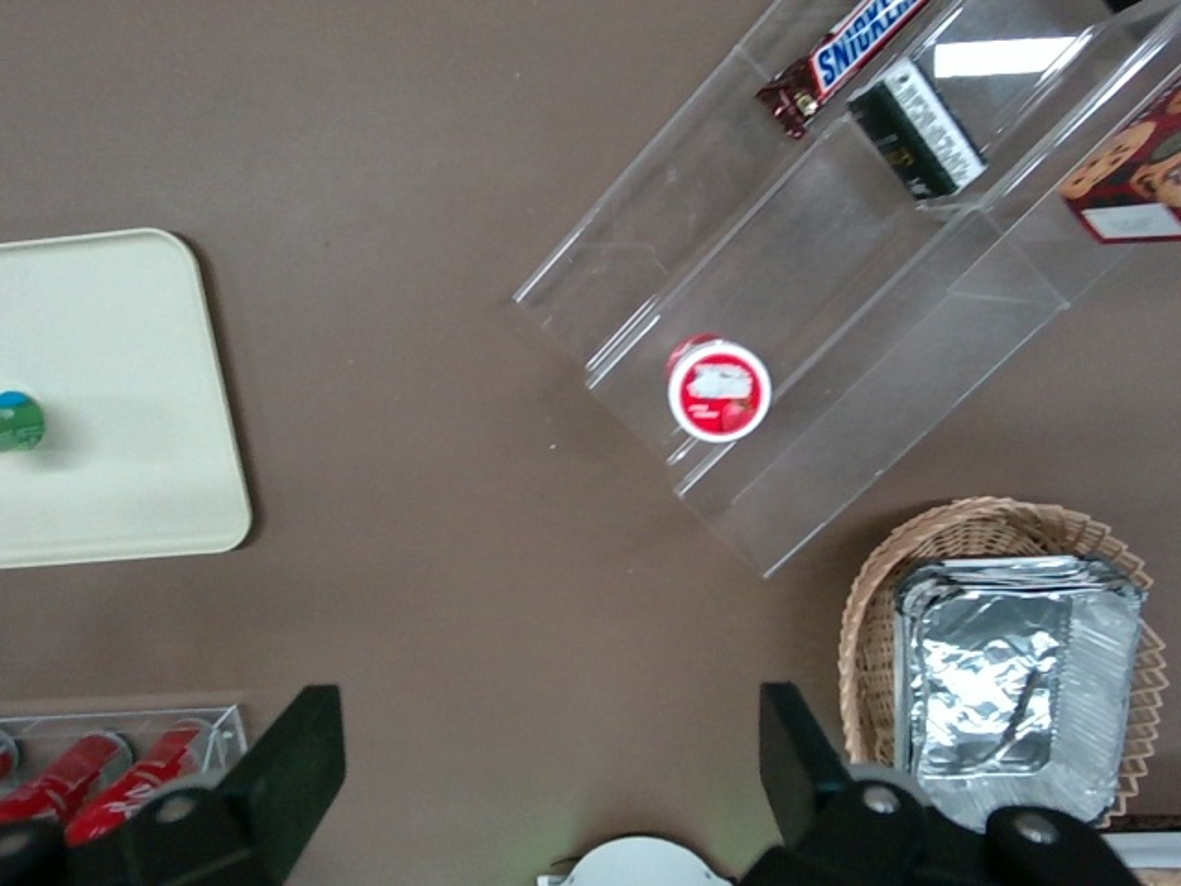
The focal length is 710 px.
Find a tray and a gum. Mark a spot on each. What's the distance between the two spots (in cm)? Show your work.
Tray: at (128, 408), depth ≈ 58.4 cm
Gum: at (19, 421), depth ≈ 56.4 cm
Offset across the image ≈ 7.5 cm
Depth offset = 58.4 − 56.4 = 2.0 cm
Total distance = √(offset across the image² + depth offset²) = √(7.5² + 2.0²) = 7.8 cm
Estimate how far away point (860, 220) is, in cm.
44.9
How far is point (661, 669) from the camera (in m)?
0.62
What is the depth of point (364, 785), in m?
0.66
